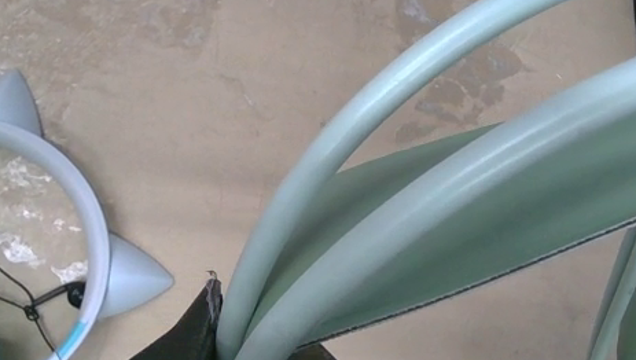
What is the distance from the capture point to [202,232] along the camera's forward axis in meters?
0.39

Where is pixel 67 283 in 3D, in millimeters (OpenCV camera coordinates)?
(-158, 65, 362)

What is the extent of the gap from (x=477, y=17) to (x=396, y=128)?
1.097ft

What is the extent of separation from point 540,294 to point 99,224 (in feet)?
1.01

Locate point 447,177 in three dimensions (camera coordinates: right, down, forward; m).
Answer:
(0.017, 0.000, 0.082)

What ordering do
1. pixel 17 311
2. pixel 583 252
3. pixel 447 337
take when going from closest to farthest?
pixel 17 311 < pixel 447 337 < pixel 583 252

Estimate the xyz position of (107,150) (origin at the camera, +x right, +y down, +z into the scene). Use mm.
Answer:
(-138, -19, 379)

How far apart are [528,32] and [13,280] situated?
401 mm

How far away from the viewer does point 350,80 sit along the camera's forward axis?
1.376 ft

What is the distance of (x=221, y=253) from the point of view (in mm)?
388

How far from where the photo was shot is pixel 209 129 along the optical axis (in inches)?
15.54

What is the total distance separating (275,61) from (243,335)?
325mm

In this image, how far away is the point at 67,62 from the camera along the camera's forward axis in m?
0.38

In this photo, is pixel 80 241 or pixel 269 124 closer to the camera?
pixel 80 241

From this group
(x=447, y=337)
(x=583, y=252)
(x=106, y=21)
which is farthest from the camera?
(x=583, y=252)

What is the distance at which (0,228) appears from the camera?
360 millimetres

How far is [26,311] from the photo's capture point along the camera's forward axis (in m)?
0.35

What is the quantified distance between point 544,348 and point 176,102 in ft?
1.03

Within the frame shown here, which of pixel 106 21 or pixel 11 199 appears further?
pixel 106 21

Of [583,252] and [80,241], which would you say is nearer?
[80,241]

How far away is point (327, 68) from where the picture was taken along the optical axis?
0.42m

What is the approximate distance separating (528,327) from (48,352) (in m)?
0.33

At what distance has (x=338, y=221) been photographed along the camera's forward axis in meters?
0.11
